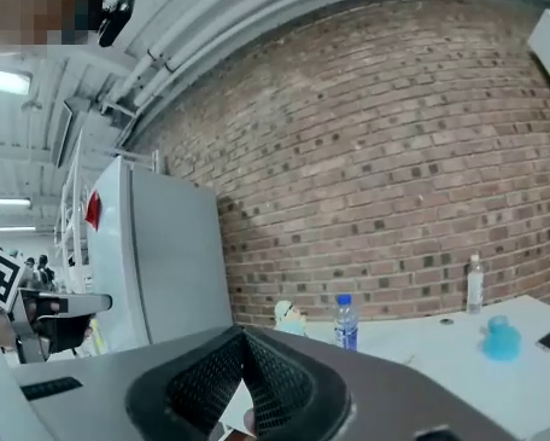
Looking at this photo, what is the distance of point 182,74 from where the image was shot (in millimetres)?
1251

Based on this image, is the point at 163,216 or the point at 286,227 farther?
the point at 286,227

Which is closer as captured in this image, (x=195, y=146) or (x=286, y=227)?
(x=286, y=227)

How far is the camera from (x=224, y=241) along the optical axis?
1.018 m

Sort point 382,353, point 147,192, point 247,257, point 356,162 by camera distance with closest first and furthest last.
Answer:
point 382,353 → point 147,192 → point 356,162 → point 247,257

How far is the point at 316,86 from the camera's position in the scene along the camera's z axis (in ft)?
2.753

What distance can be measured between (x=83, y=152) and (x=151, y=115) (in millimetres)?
968

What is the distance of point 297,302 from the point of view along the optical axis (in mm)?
834

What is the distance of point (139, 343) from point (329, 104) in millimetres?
1260

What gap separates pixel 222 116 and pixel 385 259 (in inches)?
46.81

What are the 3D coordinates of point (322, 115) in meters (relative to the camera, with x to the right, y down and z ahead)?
(0.240, -0.501, 0.828)

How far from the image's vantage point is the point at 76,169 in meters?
0.655

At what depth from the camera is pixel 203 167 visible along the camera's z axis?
1116 mm

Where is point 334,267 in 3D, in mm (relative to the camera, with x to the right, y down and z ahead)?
(264, 201, 782)

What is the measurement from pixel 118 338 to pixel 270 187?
967 mm

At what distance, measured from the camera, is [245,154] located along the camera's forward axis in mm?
989

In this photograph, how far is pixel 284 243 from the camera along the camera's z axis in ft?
2.887

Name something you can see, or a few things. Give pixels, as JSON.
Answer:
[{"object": "desk", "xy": [531, 377]}]
